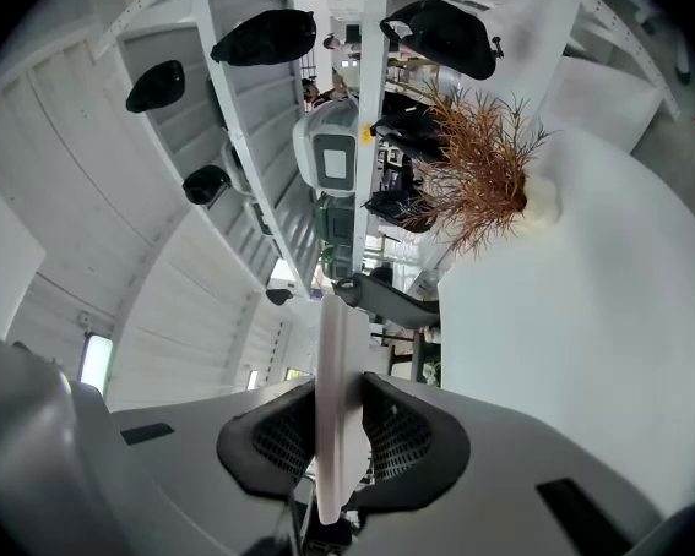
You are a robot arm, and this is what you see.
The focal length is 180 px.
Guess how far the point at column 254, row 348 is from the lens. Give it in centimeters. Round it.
~325 centimetres
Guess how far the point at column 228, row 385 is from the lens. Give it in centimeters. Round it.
~230 centimetres
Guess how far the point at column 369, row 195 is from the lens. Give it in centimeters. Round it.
~62 centimetres
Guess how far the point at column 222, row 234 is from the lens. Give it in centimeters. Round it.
~101 centimetres
